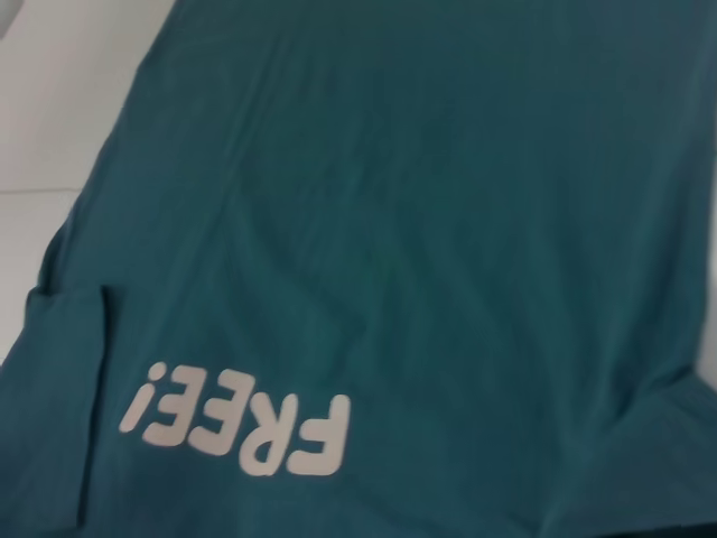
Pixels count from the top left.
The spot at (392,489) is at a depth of 35.6 centimeters.
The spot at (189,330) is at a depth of 48.2 centimeters.
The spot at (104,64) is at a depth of 74.5 centimeters.
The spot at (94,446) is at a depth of 46.6 centimeters.
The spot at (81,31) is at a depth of 81.3 centimeters.
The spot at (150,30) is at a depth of 73.7 centimeters.
